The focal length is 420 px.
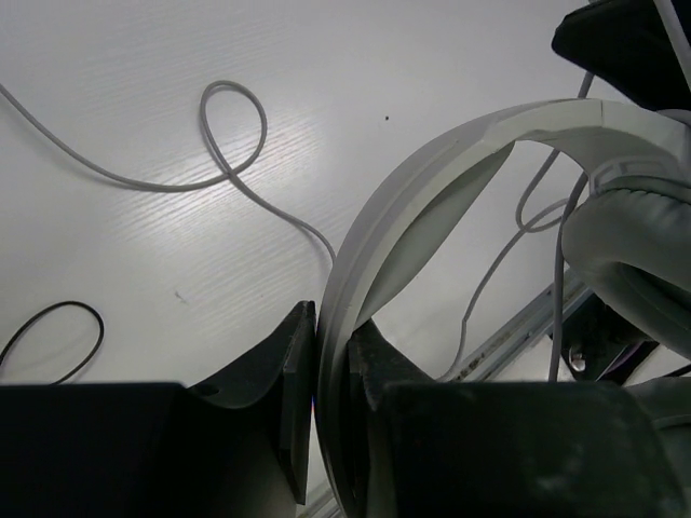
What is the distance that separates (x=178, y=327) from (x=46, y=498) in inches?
12.39

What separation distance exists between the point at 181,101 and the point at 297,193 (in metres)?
0.12

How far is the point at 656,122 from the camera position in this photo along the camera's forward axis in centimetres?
11.9

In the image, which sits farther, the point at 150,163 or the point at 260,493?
the point at 150,163

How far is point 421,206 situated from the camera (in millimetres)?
113

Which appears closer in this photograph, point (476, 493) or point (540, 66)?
point (476, 493)

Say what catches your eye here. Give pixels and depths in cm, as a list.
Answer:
- padded headband (432, 172): 11.4 cm

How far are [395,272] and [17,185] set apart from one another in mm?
309

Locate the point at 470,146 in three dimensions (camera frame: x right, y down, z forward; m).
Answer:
(0.032, -0.032, 0.112)

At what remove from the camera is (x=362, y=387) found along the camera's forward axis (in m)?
0.07

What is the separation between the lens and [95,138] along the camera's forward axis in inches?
12.64

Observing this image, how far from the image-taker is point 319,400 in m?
0.12

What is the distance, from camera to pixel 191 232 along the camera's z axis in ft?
1.10

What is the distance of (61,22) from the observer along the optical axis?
0.33 meters

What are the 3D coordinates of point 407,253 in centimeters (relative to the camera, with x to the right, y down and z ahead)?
(1.7, -0.4, 12.3)

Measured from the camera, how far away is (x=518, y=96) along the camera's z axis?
50.8 centimetres

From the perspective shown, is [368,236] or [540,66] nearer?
[368,236]

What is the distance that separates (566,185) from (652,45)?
1.229ft
